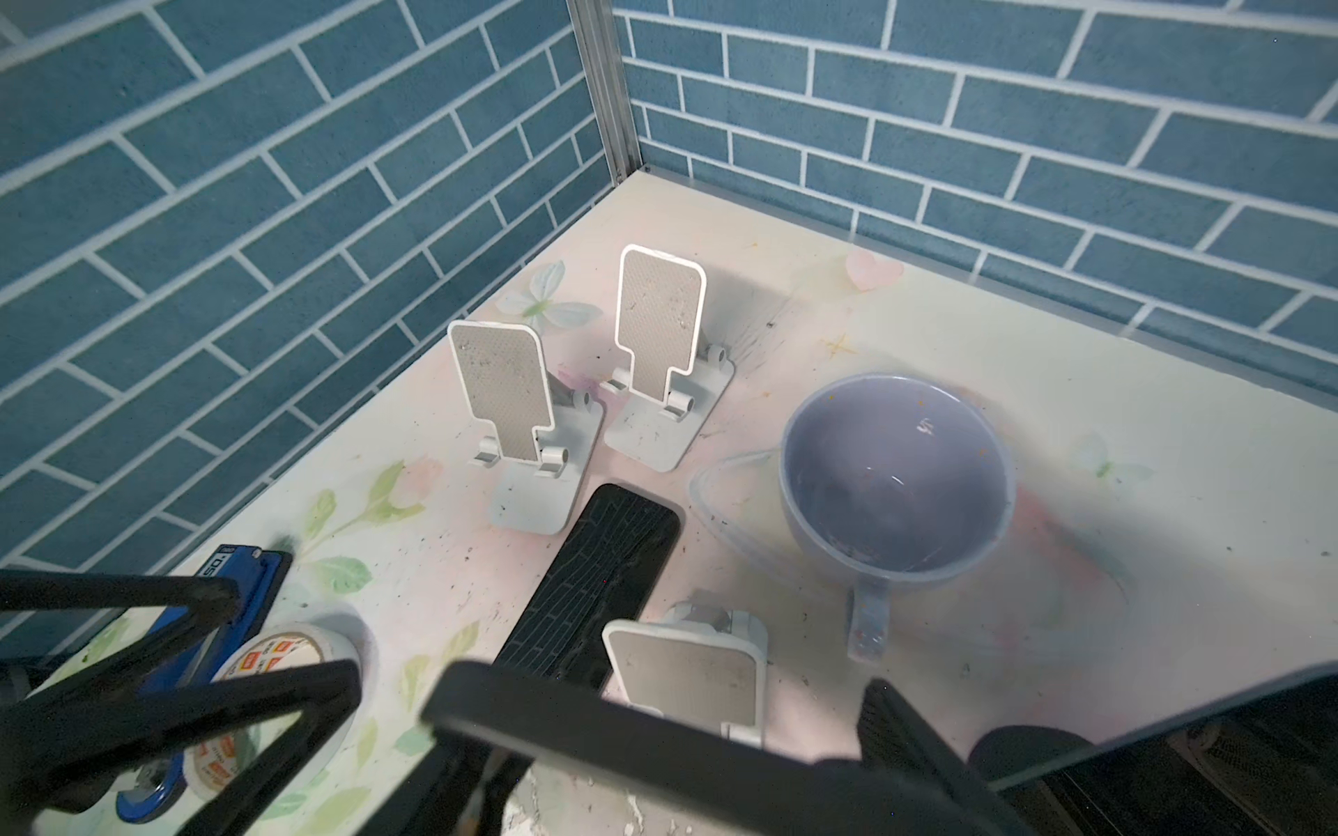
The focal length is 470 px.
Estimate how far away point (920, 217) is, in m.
0.448
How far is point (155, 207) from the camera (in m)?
0.322
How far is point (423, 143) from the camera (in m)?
0.425
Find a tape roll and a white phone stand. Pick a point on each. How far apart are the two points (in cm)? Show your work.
Tape roll: at (295, 646), depth: about 31.3 cm
White phone stand: at (546, 419), depth: about 31.3 cm
Offset in the image plane: about 21.9 cm
Depth offset = 31.3 - 31.3 = 0.0 cm
Distance = sqrt(offset in the image plane^2 + depth offset^2) = sqrt(21.9^2 + 0.0^2) = 21.9 cm
